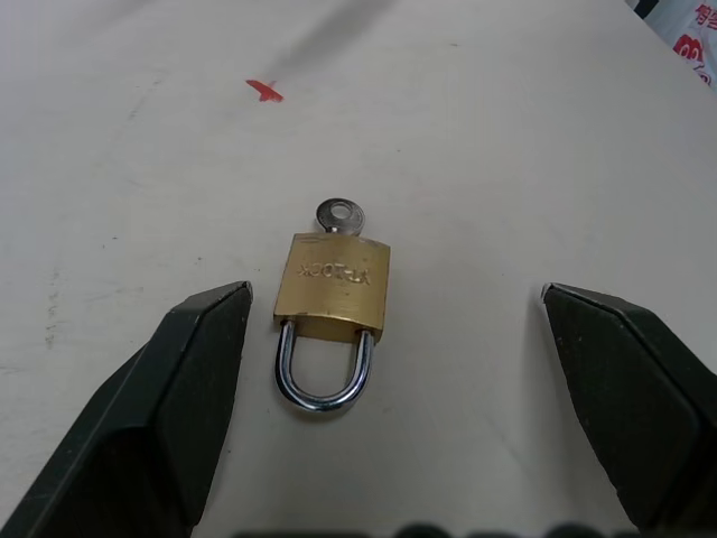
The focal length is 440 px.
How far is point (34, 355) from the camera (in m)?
0.09
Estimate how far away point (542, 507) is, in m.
0.09
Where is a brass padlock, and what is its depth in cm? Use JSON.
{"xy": [334, 283], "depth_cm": 9.8}
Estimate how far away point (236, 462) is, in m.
0.09
